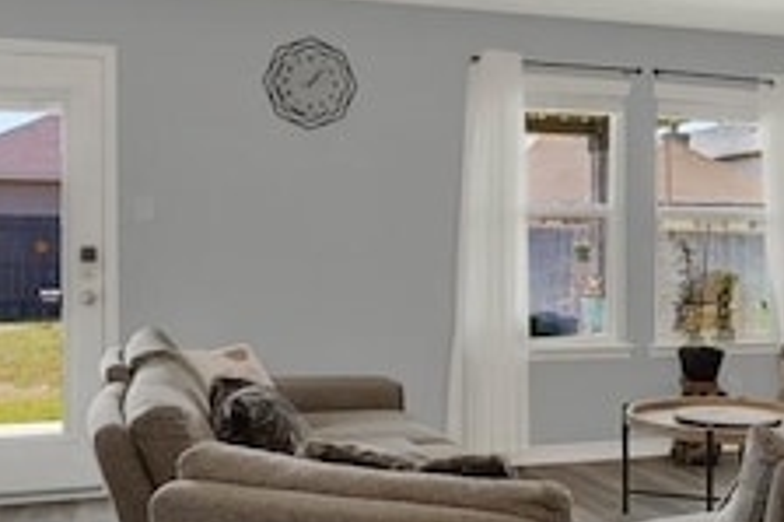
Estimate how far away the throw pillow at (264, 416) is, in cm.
284.4
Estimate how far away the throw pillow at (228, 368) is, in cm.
435.2
